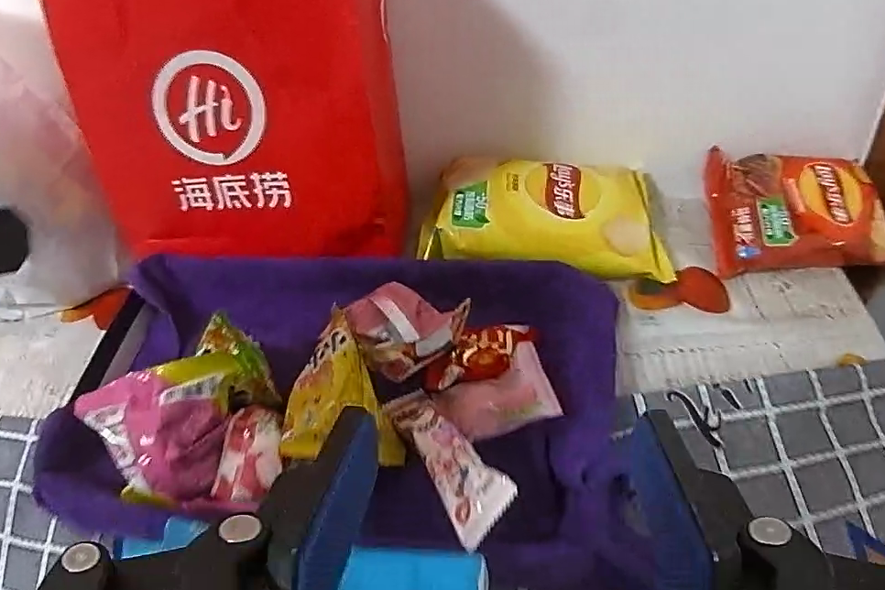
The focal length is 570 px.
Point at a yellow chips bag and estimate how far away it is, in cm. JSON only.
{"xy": [550, 213], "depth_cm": 42.1}
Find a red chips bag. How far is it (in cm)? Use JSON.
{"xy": [802, 213], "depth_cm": 43.5}
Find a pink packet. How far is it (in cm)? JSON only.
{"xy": [165, 432], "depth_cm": 24.4}
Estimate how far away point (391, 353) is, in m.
0.309
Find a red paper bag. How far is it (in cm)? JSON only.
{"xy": [238, 84], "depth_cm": 31.0}
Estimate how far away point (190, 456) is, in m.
0.250
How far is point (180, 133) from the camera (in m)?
0.329
